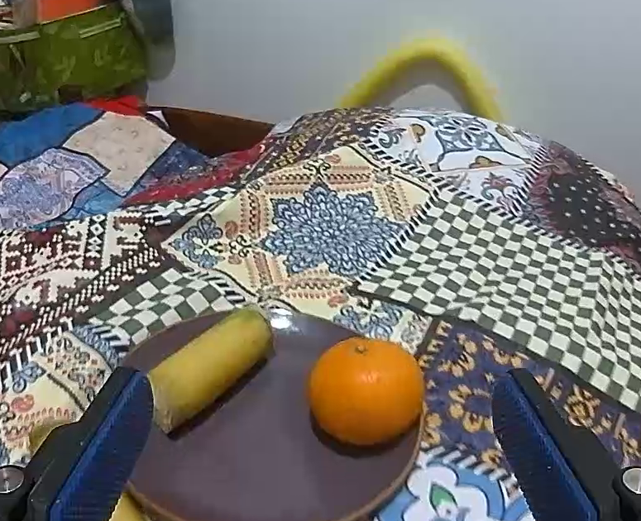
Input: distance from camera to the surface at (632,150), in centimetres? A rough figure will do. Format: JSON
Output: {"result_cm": 123}
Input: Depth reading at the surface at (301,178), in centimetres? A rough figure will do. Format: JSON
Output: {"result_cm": 52}
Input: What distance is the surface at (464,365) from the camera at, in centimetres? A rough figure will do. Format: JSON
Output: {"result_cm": 34}
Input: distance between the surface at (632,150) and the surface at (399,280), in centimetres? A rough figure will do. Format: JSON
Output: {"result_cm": 119}
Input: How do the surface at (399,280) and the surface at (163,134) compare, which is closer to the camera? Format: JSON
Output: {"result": "surface at (399,280)"}
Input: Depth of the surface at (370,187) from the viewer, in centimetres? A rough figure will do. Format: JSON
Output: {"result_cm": 54}
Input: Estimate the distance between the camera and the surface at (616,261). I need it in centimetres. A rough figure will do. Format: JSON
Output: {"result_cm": 47}
